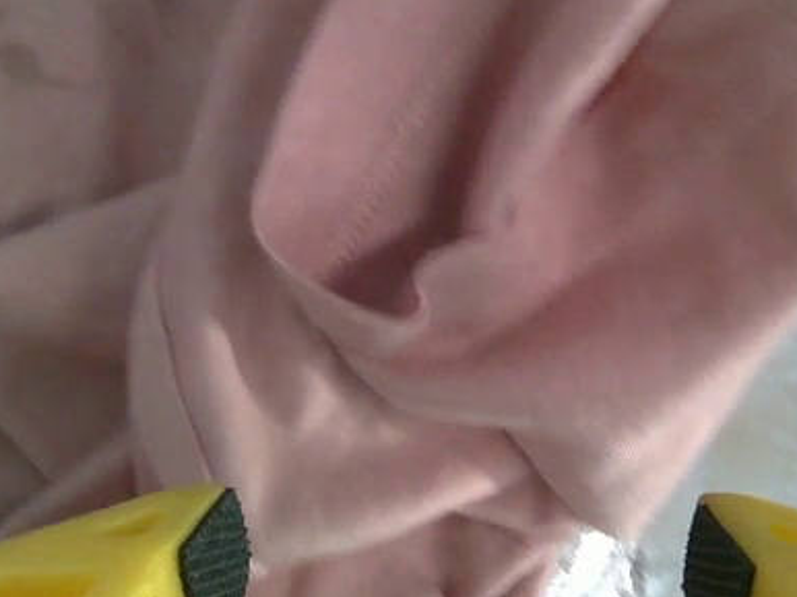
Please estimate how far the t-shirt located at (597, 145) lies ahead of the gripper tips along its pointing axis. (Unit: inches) 3.0 inches
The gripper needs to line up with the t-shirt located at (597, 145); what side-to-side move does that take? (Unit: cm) 2.5 centimeters right
